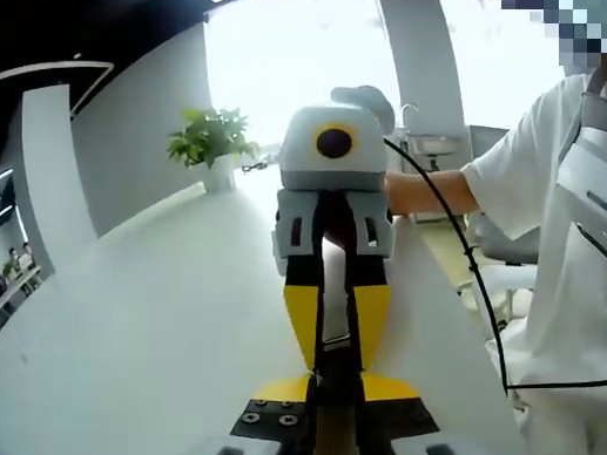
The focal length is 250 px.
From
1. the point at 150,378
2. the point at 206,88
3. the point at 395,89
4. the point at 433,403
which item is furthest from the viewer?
the point at 206,88

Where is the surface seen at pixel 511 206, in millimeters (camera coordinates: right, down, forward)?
(273, -39, 246)

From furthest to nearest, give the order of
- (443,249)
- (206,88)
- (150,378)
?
(206,88), (443,249), (150,378)

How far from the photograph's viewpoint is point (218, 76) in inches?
86.27

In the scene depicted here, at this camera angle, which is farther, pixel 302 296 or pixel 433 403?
pixel 302 296

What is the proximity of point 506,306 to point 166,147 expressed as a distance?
3.319 m

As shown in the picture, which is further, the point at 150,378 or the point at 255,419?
the point at 150,378

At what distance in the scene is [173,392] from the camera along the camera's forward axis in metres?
0.123

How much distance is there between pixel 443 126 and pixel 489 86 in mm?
770

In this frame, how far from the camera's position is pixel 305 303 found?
0.456 feet

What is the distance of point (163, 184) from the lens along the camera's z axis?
8.674 feet

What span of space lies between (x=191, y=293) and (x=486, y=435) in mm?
275

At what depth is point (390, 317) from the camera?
0.515 feet

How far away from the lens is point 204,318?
197 mm

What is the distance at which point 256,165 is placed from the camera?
4.657ft

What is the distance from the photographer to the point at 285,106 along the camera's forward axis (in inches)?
88.38

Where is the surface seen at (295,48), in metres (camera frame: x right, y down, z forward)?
(-0.128, -1.783, 1.993)

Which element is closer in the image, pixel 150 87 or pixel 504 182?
pixel 504 182

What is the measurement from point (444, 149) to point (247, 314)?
230.8cm

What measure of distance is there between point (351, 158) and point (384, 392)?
0.125 metres

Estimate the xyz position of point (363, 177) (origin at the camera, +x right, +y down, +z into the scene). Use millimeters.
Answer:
(38, -33, 154)

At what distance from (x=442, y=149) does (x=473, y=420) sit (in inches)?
91.68

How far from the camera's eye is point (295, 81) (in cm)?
213.3
